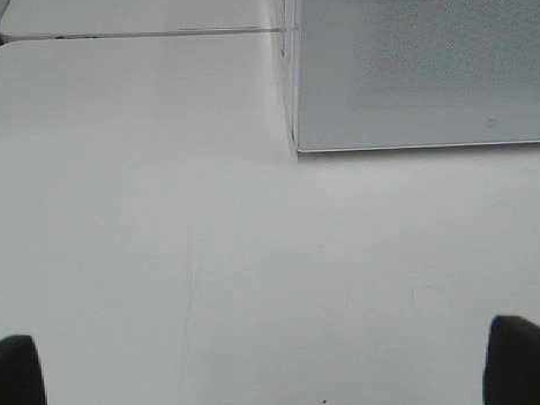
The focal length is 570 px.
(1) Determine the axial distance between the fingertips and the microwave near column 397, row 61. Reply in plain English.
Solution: Around 37.3 cm to go.
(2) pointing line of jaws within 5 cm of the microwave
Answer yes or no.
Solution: no
